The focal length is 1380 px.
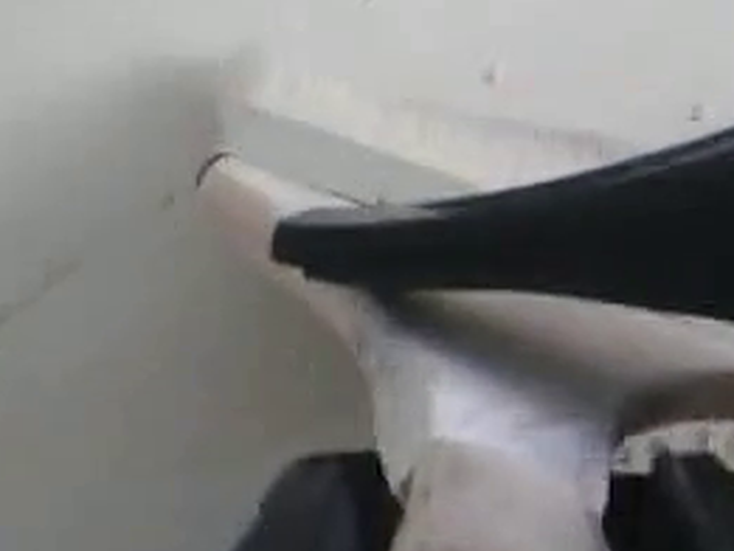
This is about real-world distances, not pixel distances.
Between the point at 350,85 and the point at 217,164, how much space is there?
0.030 m

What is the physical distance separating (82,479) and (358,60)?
0.095 meters

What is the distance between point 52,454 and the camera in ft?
0.877

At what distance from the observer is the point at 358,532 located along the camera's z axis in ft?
0.357

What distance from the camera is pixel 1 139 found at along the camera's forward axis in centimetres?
27.5

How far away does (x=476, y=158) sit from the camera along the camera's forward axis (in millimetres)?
270

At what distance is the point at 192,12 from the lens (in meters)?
0.276

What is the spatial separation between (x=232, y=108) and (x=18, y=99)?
4.1 cm

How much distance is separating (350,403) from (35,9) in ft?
0.326

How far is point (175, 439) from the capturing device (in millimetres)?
267

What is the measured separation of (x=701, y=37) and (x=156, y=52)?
0.356ft

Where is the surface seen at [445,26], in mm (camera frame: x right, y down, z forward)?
(16, -50, 274)

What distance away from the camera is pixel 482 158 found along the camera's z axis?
27.0cm

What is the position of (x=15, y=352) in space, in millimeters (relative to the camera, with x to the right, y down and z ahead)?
(-66, 14, 270)

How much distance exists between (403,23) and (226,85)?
0.122 ft

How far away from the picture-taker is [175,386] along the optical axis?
0.268 metres

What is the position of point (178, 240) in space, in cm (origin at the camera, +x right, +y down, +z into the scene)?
(-3.6, -0.7, 27.1)

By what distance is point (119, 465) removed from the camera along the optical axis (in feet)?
0.875
